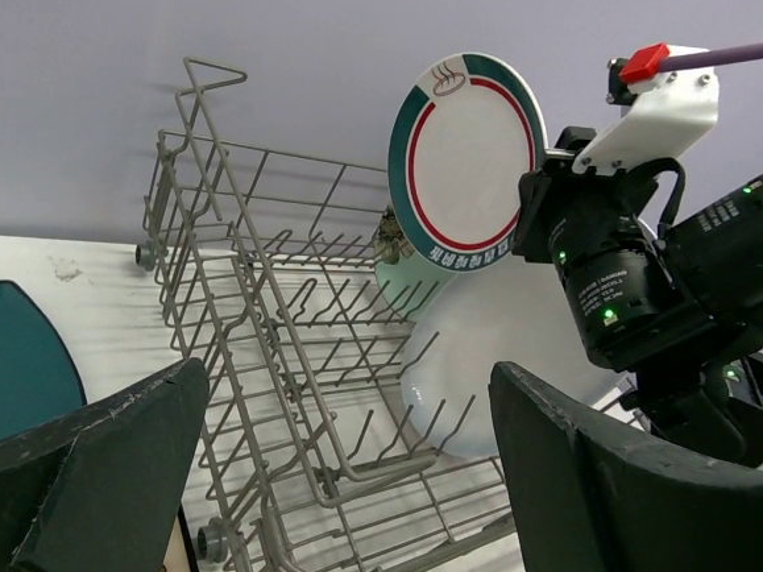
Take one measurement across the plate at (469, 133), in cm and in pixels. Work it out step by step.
Physical size: about 19.7 cm
Edge pixels: (427, 257), (497, 60)
Size in the image = sqrt((497 - 427)^2 + (257 - 60)^2) = 209 px
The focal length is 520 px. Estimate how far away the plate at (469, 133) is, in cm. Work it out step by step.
Depth = focal length * physical size / size in the image = 520 * 19.7 / 209 = 49.0 cm
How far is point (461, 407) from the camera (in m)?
0.553
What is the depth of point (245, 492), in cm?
36.5
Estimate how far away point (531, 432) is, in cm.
11.1
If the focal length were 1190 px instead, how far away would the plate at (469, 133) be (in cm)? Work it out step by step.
Depth = focal length * physical size / size in the image = 1190 * 19.7 / 209 = 112.2 cm
